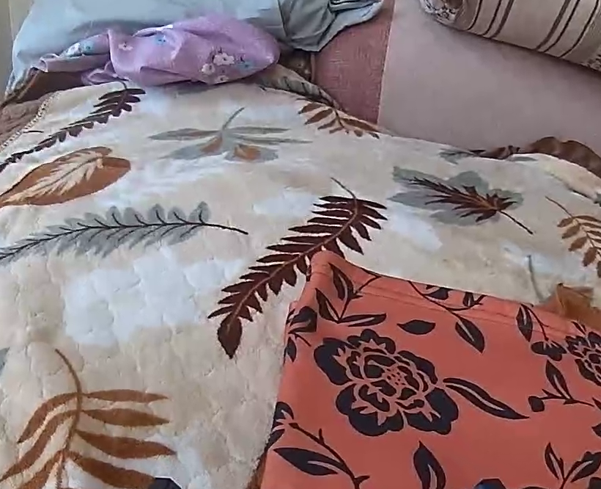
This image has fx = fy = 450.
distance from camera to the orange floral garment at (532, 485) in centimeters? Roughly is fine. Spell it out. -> Eighteen centimetres.
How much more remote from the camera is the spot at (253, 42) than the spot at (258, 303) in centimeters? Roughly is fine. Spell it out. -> Twenty-seven centimetres.
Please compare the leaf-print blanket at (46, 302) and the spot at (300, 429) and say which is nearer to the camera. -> The spot at (300, 429).
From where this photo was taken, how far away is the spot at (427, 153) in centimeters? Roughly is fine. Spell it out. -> Fifty-five centimetres.
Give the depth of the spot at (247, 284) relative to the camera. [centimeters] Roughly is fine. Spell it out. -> Thirty-one centimetres.
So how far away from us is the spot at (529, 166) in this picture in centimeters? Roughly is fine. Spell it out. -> Fifty-seven centimetres.
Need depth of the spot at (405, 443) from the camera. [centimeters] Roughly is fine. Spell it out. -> Twenty centimetres.
